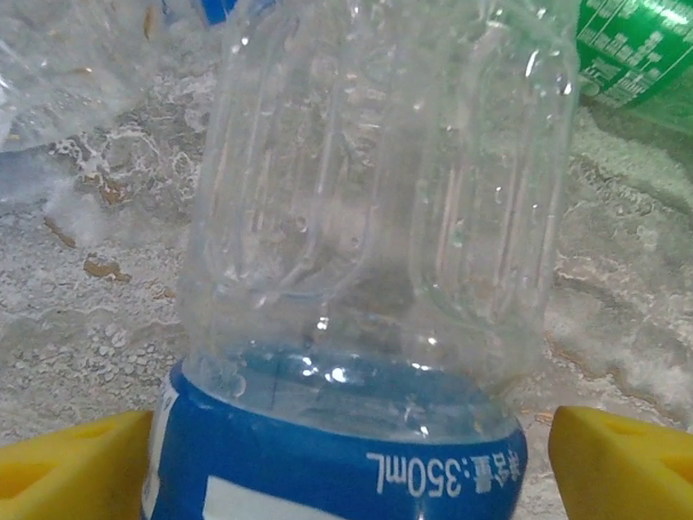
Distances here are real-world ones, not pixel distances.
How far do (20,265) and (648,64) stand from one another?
5.81 inches

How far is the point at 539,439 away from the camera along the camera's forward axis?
11.8cm

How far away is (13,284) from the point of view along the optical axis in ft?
0.365

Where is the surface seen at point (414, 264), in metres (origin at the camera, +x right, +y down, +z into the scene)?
(0.018, 0.001, 0.117)

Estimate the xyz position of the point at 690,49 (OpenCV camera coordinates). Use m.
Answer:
(0.062, -0.038, 0.080)

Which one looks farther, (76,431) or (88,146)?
(88,146)

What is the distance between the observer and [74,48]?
11.4 centimetres

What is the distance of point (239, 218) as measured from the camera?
11.5 centimetres

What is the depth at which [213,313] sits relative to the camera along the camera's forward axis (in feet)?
0.373

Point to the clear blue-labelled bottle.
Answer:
(366, 220)

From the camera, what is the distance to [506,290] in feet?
0.388

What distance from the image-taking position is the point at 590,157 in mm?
121

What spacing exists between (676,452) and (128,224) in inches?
4.81

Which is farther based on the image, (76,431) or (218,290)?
(218,290)

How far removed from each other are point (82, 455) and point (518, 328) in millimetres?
100

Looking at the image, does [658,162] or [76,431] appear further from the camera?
[658,162]

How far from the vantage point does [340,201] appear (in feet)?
0.382

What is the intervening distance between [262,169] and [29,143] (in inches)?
2.32
